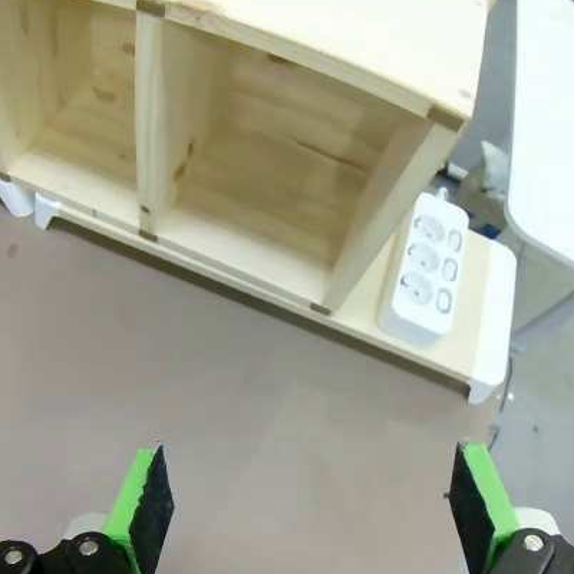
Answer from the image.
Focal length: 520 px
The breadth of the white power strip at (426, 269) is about 7.5 cm.
